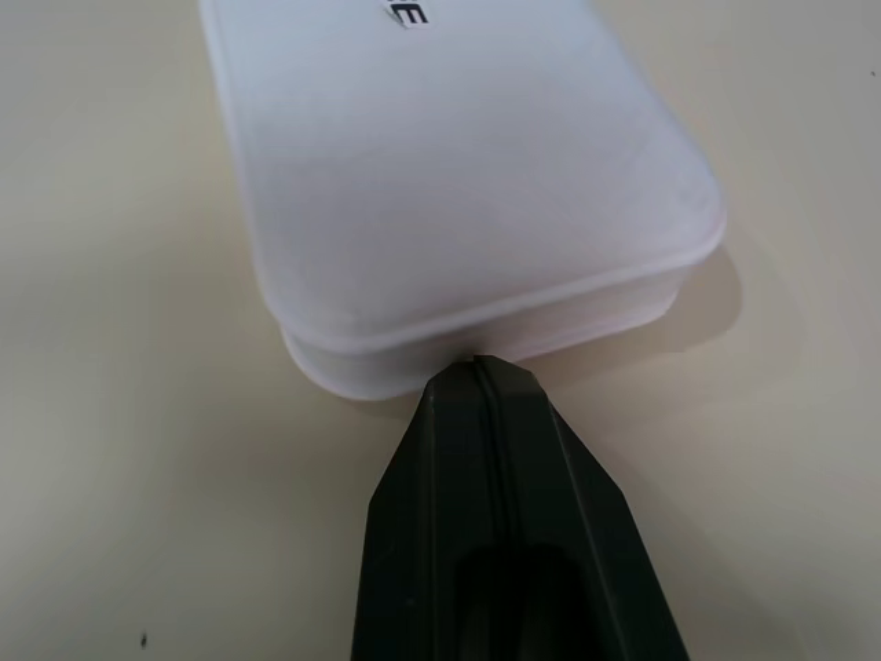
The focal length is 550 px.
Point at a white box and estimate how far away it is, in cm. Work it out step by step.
Position in the image: (470, 185)
Opposite edges: (246, 209), (672, 118)
Apparent size = √((672 - 246)² + (209 - 118)²) = 436 px
Physical size ≈ 7.9 cm
Depth = focal length × physical size / apparent size = 550 × 7.9 / 436 = 10.0 cm
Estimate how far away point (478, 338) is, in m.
0.086
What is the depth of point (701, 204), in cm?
9.1
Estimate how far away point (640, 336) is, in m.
0.111
